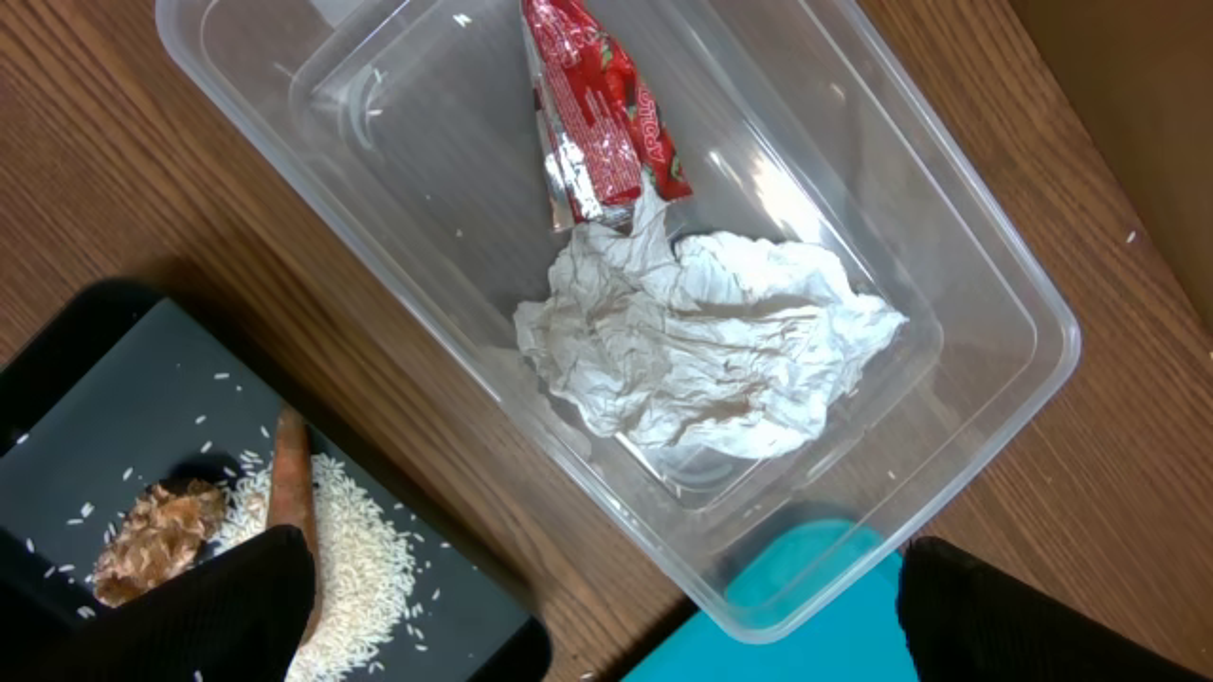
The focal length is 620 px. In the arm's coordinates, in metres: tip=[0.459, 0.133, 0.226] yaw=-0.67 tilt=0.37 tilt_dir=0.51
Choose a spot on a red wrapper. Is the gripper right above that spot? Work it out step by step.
Red wrapper: at (603, 135)
Where the gripper would land: (547, 370)
Gap right in the picture ~ 0.025 m
Gap up in the picture ~ 0.105 m
Picture right, in the arm's axes = (cos(yaw), sin(yaw)) = (cos(-0.67), sin(-0.67)) = (0.784, -0.621)
Picture up, in the arm's axes = (-sin(yaw), cos(yaw)) = (0.621, 0.784)
Move = gap right * picture right + gap up * picture up = 0.025 * (0.784, -0.621) + 0.105 * (0.621, 0.784) = (0.085, 0.067) m
New position = tip + move = (0.459, 0.133) + (0.085, 0.067) = (0.544, 0.200) m
Distance to move = sqrt(0.085**2 + 0.067**2) = 0.108 m
Lined up (within 0.02 m)? 0.108 >= 0.02, so no
